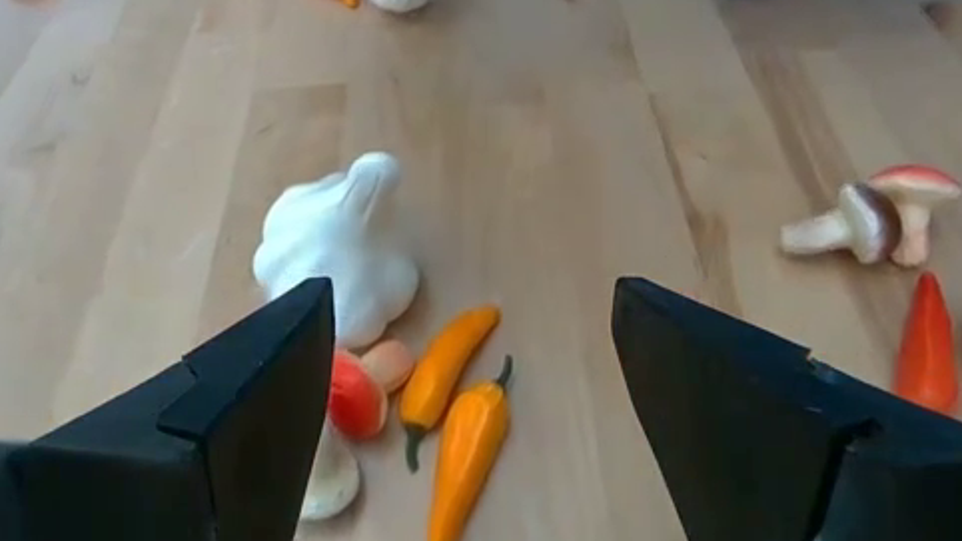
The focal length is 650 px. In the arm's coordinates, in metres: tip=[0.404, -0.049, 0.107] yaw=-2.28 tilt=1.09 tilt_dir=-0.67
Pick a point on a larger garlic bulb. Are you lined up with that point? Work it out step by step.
Larger garlic bulb: pixel (342, 246)
Spot straight below the gripper: (482, 521)
Offset right in the image ≈ -0.039 m
Offset up in the image ≈ 0.068 m
Image right, in the arm's axes = (cos(yaw), sin(yaw)) = (cos(-2.28), sin(-2.28)) = (-0.651, -0.759)
Image up, in the arm's axes = (-sin(yaw), cos(yaw)) = (0.759, -0.651)
Move = offset right · image right + offset up · image up = -0.039 · (-0.651, -0.759) + 0.068 · (0.759, -0.651) = (0.077, -0.015) m
Goal = tip + move = (0.404, -0.049) + (0.077, -0.015) = (0.481, -0.064) m
Length of the move = √(0.077² + (-0.015)²) = 0.078 m
Lined up (within 0.02 m)? 0.078 ≥ 0.02, so no
